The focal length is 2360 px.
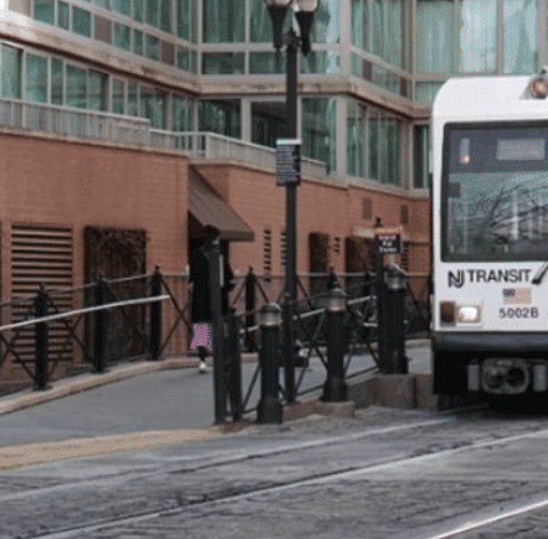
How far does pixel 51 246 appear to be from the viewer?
98.6 ft

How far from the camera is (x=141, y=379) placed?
1063 inches

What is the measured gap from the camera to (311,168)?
151 feet

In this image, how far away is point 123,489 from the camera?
52.9 feet

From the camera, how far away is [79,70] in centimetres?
3935

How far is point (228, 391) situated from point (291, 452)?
3.13m

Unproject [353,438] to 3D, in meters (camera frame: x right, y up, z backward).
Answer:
(0.72, -1.52, -21.25)

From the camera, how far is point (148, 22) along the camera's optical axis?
1719 inches

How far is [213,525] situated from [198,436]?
7.80 metres

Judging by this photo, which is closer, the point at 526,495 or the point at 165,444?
the point at 526,495

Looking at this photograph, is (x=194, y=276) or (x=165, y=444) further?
(x=194, y=276)

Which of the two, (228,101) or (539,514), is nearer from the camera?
(539,514)

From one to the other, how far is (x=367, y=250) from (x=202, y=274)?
1487 centimetres

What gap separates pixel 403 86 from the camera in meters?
55.2

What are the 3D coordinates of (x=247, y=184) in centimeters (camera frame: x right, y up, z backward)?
(-45, 144, -4030)

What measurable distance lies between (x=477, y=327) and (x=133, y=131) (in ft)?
36.9

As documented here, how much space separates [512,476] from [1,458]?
426cm

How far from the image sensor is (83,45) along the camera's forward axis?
38.8m

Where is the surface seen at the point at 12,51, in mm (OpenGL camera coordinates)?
(-4018, 3347, -36411)

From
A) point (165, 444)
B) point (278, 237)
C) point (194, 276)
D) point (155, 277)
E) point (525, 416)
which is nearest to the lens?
point (165, 444)

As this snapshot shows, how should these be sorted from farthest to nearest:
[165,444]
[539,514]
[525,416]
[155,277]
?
1. [155,277]
2. [525,416]
3. [165,444]
4. [539,514]

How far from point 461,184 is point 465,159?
0.86 feet

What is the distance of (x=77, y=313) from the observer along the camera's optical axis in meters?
25.5
